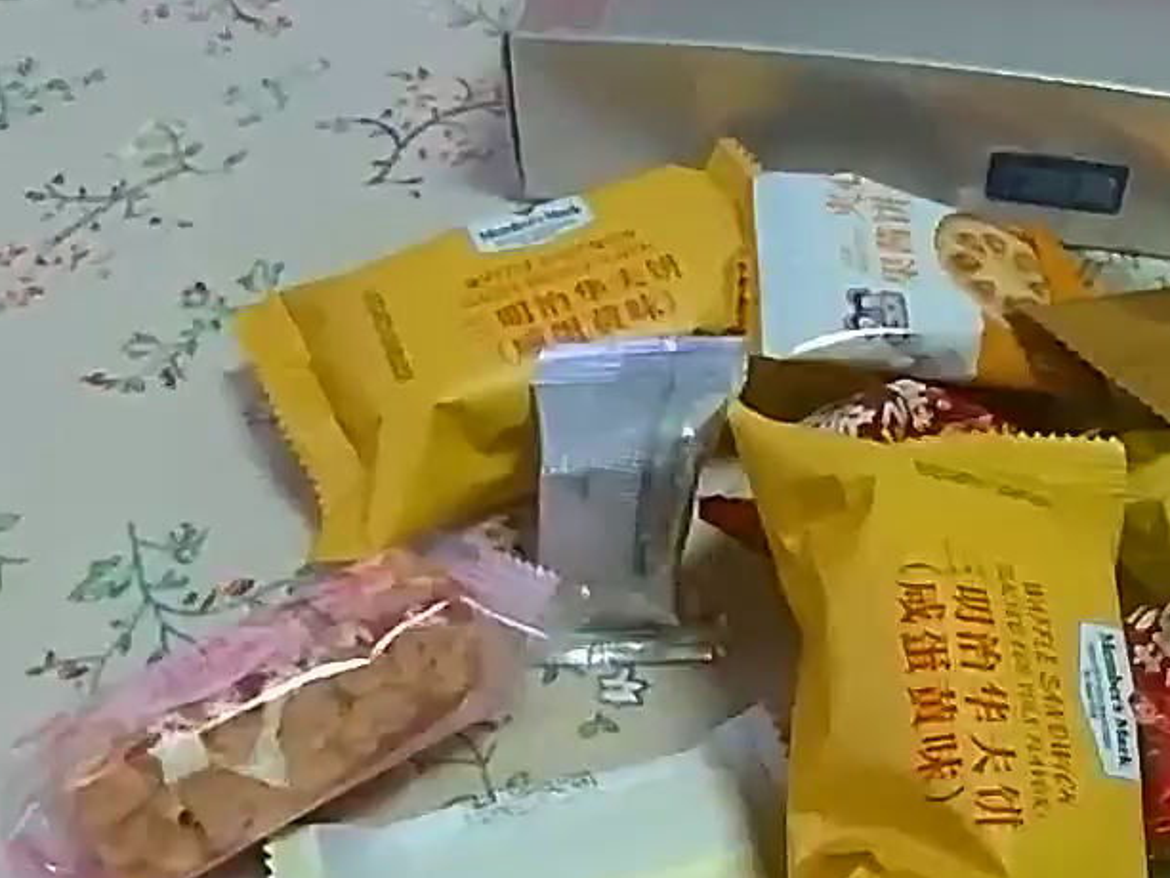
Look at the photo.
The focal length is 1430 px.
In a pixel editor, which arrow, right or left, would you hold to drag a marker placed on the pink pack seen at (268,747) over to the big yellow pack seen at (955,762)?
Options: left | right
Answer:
right
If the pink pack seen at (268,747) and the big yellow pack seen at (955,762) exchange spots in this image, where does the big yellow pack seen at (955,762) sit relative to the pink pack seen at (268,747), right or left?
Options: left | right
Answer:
left
